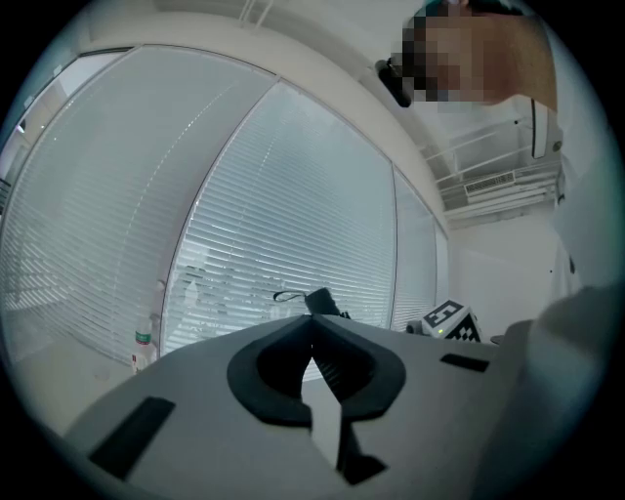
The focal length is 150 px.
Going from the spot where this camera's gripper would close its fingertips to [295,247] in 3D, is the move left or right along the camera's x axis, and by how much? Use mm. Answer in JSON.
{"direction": "left", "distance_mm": 74}

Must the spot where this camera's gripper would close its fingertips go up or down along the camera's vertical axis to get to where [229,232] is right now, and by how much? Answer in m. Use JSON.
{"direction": "up", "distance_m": 0.102}

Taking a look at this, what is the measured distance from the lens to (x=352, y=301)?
68.4 centimetres

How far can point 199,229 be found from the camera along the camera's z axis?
0.386 meters

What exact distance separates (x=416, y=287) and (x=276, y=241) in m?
1.254

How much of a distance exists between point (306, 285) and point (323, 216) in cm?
31.2

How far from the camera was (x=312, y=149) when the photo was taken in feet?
2.179

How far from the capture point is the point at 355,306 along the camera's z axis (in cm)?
69.4

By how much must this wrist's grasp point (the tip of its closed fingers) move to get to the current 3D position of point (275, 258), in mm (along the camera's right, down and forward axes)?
(-139, -17, 403)

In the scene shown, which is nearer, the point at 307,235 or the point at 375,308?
the point at 307,235

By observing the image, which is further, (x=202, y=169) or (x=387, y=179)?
(x=387, y=179)

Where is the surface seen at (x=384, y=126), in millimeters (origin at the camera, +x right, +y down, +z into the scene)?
(798, -1360, 1270)

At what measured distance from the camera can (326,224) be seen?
65.4 centimetres

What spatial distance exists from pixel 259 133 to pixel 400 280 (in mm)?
1215

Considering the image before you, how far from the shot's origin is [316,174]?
2.170 ft

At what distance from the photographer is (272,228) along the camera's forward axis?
0.518 metres

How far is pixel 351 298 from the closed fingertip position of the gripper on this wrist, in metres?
0.629

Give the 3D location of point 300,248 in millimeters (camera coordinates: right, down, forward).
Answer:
(-48, 2, 570)

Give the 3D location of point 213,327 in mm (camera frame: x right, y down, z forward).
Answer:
(-305, 246, 370)

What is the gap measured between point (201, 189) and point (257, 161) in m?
0.237

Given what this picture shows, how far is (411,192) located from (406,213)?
1.278 feet

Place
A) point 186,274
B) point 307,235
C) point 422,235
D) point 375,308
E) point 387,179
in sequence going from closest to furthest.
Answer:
1. point 186,274
2. point 307,235
3. point 375,308
4. point 387,179
5. point 422,235

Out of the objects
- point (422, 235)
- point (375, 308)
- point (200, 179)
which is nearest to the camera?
point (200, 179)

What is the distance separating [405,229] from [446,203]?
2.764m

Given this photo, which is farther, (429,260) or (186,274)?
(429,260)

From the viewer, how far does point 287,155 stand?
0.585m

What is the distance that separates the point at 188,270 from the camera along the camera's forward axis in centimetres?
35.7
